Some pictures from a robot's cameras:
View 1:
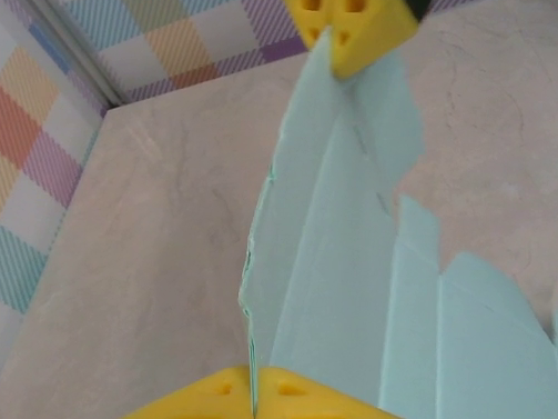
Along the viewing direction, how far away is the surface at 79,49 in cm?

71.6

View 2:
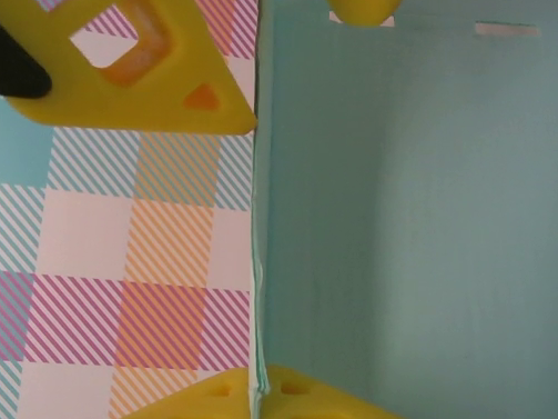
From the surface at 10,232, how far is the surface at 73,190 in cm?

7.5

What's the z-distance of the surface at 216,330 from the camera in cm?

46.2

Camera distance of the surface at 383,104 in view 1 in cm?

25.0

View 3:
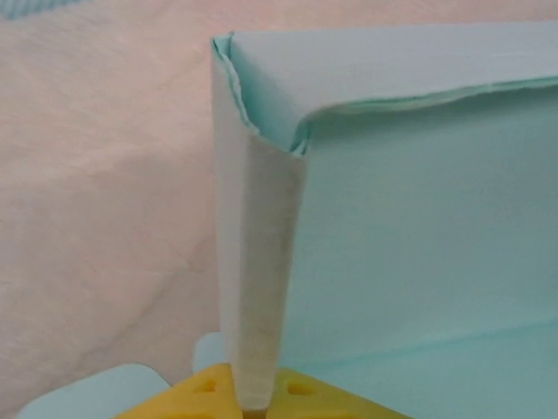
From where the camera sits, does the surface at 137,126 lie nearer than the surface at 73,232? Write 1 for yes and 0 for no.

0

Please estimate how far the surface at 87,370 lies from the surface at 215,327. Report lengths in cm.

6.7

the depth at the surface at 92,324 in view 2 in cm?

43.2

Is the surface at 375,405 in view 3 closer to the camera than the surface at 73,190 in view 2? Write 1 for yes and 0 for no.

1

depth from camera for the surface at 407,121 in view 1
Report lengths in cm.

27.9

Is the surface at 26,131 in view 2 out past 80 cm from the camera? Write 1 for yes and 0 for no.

0

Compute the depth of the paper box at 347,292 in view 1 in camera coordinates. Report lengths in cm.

17.9

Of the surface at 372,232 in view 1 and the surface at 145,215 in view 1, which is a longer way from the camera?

surface at 145,215 in view 1

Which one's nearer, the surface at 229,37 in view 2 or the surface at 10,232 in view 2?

surface at 10,232 in view 2

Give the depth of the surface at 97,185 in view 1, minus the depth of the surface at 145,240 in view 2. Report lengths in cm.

18.1

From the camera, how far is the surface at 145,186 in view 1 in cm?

59.6

